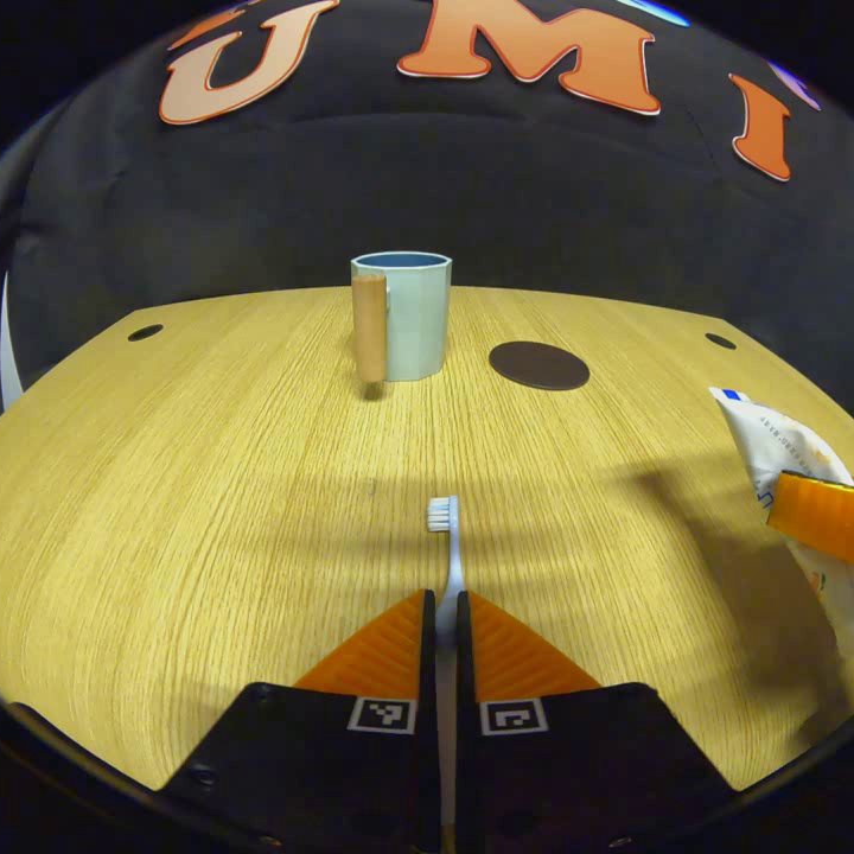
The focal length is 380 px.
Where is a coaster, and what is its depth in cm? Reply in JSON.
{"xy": [539, 364], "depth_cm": 34.5}
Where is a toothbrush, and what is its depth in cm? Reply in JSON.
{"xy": [454, 582], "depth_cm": 15.7}
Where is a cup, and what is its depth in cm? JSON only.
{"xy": [407, 314], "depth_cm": 27.6}
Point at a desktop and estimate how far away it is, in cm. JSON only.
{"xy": [177, 475], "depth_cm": 21.6}
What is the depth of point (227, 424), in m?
0.26
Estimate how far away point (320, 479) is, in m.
0.22
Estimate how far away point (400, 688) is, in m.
0.08
